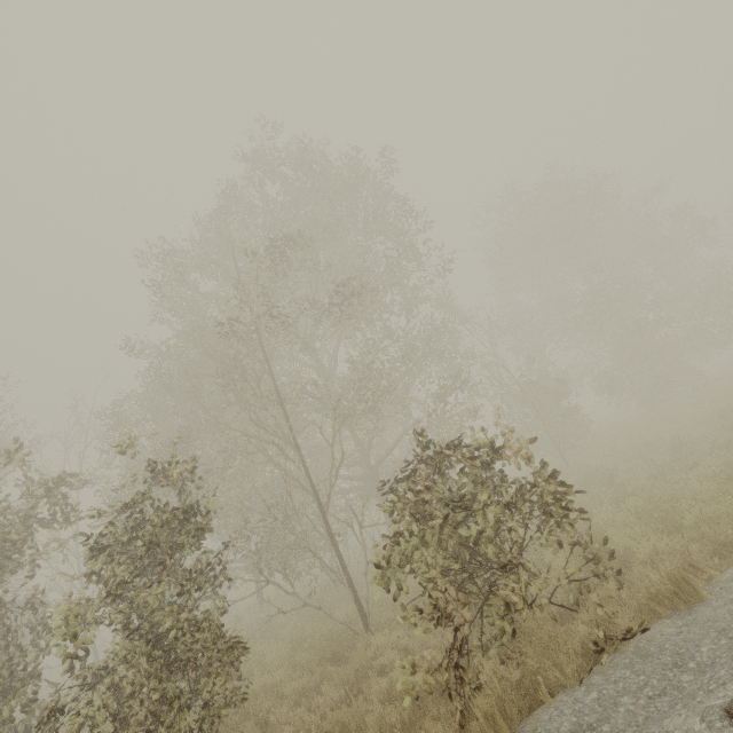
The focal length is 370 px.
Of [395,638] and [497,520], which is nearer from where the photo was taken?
[497,520]

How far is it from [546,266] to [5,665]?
30579 millimetres

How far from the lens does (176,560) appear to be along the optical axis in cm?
627

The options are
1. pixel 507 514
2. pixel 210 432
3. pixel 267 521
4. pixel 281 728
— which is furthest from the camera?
pixel 210 432

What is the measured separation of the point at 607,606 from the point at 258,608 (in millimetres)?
17065

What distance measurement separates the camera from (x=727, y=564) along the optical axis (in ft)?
17.7

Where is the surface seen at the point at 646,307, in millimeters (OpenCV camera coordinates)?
(16857, -3551, 22062)

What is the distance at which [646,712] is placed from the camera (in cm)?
300

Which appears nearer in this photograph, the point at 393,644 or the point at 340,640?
the point at 393,644

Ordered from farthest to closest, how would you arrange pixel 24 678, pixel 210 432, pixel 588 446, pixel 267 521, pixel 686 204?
pixel 686 204 > pixel 588 446 > pixel 210 432 > pixel 267 521 > pixel 24 678

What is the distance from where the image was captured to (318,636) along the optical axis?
880cm

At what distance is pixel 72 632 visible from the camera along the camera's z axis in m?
4.31

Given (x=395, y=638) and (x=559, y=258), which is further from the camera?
(x=559, y=258)

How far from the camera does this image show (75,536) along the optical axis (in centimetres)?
787

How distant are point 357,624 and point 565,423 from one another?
49.5 feet

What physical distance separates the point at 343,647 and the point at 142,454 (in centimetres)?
1280

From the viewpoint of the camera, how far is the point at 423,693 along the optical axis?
5.00 m

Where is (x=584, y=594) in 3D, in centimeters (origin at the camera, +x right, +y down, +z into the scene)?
(321, 336, 539)

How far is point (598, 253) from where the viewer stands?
27.6 m

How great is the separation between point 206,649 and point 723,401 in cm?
1941

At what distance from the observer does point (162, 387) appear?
49.5ft

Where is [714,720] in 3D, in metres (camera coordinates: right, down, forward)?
(2.41, 2.46, 2.54)
